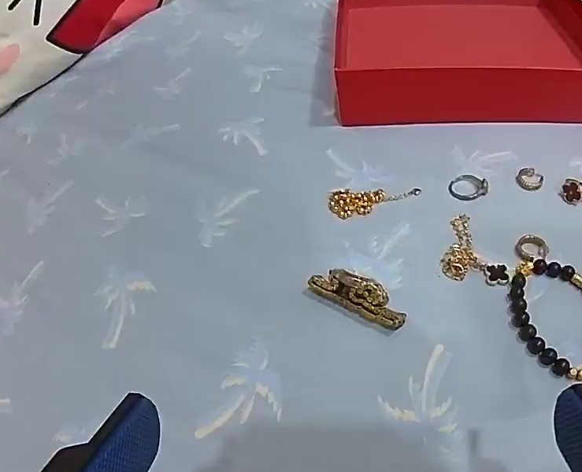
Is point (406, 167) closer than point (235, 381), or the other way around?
point (235, 381)

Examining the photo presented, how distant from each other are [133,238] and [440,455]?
0.226 meters

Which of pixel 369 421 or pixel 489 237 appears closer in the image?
pixel 369 421

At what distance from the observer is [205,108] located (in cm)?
40.4

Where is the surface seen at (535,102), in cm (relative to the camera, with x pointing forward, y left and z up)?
(31.4, -17.7, 10.0)

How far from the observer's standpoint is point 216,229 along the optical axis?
11.83 inches

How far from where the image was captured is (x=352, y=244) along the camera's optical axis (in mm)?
274

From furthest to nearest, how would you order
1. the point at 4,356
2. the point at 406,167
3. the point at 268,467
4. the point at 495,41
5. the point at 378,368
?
1. the point at 495,41
2. the point at 406,167
3. the point at 4,356
4. the point at 378,368
5. the point at 268,467

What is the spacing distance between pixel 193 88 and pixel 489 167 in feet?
0.909

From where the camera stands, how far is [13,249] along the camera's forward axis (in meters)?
0.324

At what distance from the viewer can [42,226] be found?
13.21 inches

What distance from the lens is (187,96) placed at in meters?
0.427

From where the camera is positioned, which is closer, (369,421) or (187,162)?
(369,421)

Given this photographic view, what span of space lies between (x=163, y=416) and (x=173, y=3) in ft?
1.697

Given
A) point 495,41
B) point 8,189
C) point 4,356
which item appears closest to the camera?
point 4,356

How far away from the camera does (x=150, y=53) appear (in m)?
0.514

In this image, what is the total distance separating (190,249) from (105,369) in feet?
0.295

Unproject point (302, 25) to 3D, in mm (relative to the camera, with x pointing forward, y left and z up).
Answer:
(485, -7, 225)

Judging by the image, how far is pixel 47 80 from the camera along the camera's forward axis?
52.4 centimetres

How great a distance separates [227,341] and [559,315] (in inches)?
6.73

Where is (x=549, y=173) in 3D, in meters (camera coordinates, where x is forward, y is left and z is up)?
(0.288, -0.170, 0.043)

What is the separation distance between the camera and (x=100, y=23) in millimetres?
534

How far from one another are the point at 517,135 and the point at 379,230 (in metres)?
0.138
